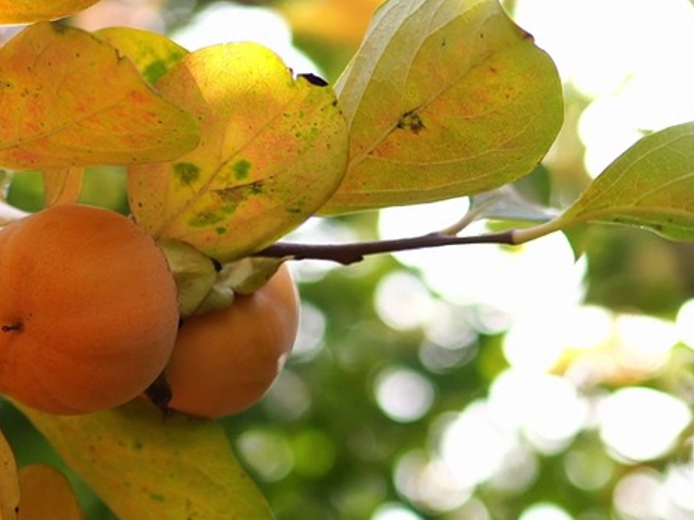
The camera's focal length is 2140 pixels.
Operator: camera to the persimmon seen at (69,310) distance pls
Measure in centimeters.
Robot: About 53.0 centimeters.
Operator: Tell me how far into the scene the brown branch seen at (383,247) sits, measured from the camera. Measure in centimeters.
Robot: About 55.4 centimeters.
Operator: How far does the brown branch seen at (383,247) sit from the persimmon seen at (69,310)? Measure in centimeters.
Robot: About 8.4 centimeters.
